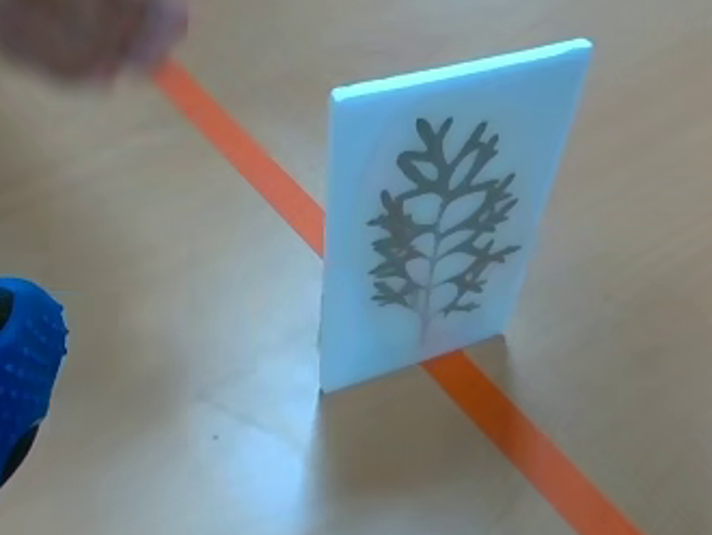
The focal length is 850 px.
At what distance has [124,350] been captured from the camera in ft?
1.17

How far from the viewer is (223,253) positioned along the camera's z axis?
39.1cm

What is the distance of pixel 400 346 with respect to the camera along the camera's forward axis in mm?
346

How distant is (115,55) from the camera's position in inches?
12.51

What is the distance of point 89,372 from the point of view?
348mm

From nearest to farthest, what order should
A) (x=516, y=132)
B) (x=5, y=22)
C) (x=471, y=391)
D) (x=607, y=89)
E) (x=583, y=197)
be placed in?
1. (x=516, y=132)
2. (x=5, y=22)
3. (x=471, y=391)
4. (x=583, y=197)
5. (x=607, y=89)

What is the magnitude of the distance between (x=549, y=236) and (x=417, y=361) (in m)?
0.10

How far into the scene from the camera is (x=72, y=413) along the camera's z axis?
1.102 feet

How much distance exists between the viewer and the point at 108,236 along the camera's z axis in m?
0.40

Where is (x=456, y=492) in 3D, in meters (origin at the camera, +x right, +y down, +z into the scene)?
(0.038, 0.086, 0.322)

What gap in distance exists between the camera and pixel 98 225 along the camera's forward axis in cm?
39.8

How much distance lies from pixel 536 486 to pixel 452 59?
26.1 cm

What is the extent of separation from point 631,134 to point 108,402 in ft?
0.98

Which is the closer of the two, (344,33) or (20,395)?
(20,395)

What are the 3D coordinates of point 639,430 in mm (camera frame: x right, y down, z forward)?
(114, 66, 343)

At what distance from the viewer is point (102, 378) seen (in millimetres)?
346

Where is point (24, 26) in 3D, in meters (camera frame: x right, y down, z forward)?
(-0.124, -0.090, 0.315)

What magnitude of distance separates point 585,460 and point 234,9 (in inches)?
13.13

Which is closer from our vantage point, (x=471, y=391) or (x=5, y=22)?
(x=5, y=22)

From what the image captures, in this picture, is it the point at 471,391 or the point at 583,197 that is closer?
the point at 471,391

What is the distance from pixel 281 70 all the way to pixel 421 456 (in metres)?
0.24

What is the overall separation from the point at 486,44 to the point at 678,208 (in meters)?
0.15

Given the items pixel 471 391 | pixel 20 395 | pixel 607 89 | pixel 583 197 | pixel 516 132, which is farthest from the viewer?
pixel 607 89
